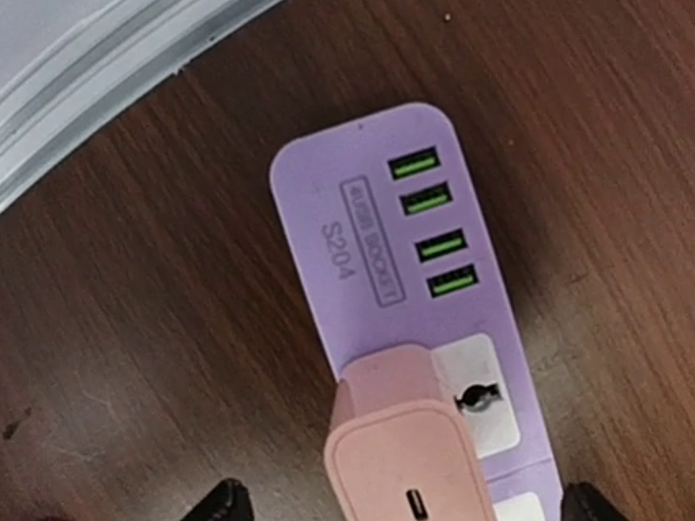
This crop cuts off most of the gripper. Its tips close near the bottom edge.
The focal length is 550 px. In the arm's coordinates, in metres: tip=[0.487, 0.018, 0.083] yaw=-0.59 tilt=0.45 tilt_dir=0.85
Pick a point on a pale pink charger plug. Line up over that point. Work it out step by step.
Pale pink charger plug: at (406, 477)
Where the gripper would land: (405, 505)
Offset right in the image ≈ 0.000 m
Offset up in the image ≈ 0.006 m
Image right, in the arm's axes = (cos(yaw), sin(yaw)) = (cos(-0.59), sin(-0.59)) = (0.831, -0.556)
Image up, in the arm's axes = (-sin(yaw), cos(yaw)) = (0.556, 0.831)
Move = offset right × image right + offset up × image up = 0.000 × (0.831, -0.556) + 0.006 × (0.556, 0.831) = (0.003, 0.005) m
Target = tip + move = (0.487, 0.018) + (0.003, 0.005) = (0.490, 0.023) m
Distance to move = √(0.003² + 0.005²) = 0.006 m
Lined up to begin with (within 0.02 m)? 0.006 < 0.02, so yes
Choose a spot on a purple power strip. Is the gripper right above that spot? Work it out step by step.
Purple power strip: at (350, 230)
Where the gripper would land: (405, 505)
Offset right in the image ≈ -0.011 m
Offset up in the image ≈ 0.053 m
Image right, in the arm's axes = (cos(yaw), sin(yaw)) = (cos(-0.59), sin(-0.59)) = (0.831, -0.556)
Image up, in the arm's axes = (-sin(yaw), cos(yaw)) = (0.556, 0.831)
Move = offset right × image right + offset up × image up = -0.011 × (0.831, -0.556) + 0.053 × (0.556, 0.831) = (0.020, 0.050) m
Target = tip + move = (0.487, 0.018) + (0.020, 0.050) = (0.507, 0.068) m
Distance to move = √(0.020² + 0.050²) = 0.054 m
Lined up (within 0.02 m)? 0.054 ≥ 0.02, so no
